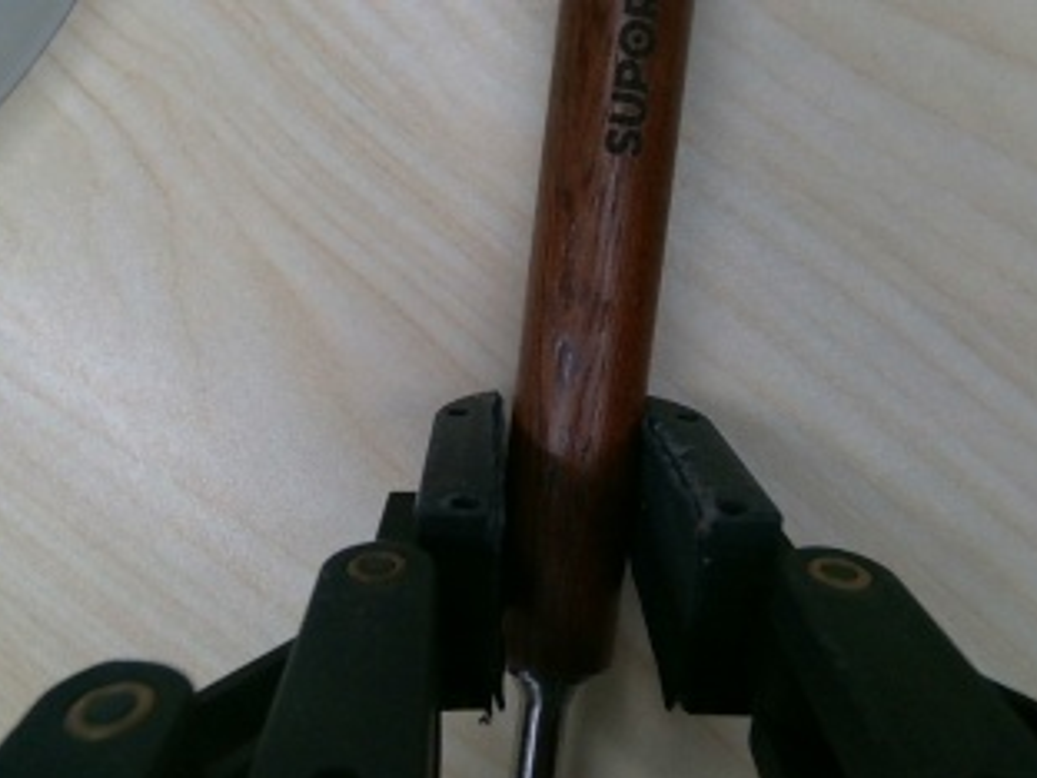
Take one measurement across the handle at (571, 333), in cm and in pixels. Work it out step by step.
True size ≈ 1.4 cm
Opposite edges: (527, 328), (649, 343)
Size in pixels = √((649 - 527)² + (343 - 328)²) = 123 px
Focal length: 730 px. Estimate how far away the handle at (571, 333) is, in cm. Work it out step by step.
Distance from the camera = focal length × true size / size in pixels = 730 × 1.4 / 123 = 8.3 cm
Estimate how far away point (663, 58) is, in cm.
7.6
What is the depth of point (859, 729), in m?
0.05
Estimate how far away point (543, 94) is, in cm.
10.8
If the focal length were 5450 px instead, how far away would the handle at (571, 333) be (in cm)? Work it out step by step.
Distance from the camera = focal length × true size / size in pixels = 5450 × 1.4 / 123 = 62.0 cm
